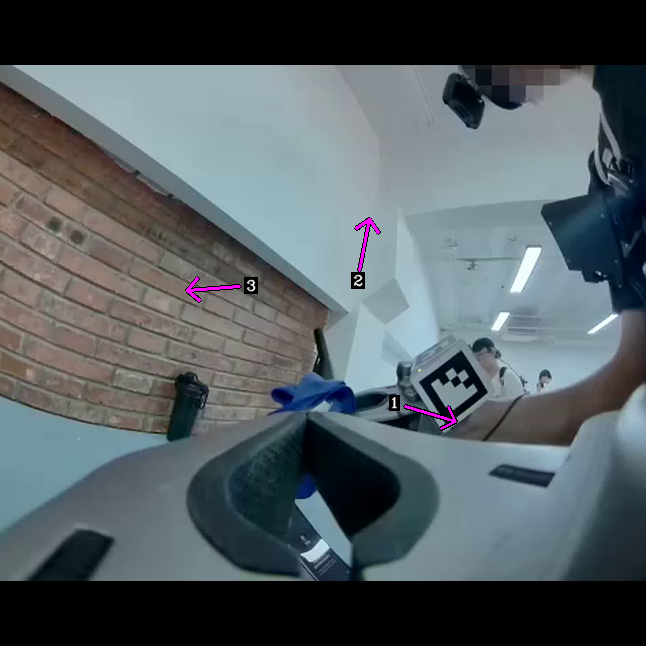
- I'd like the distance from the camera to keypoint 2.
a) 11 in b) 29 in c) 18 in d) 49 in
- d
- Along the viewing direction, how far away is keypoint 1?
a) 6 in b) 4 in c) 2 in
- a
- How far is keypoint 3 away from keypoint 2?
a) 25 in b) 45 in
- b
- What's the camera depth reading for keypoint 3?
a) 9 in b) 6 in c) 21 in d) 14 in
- c
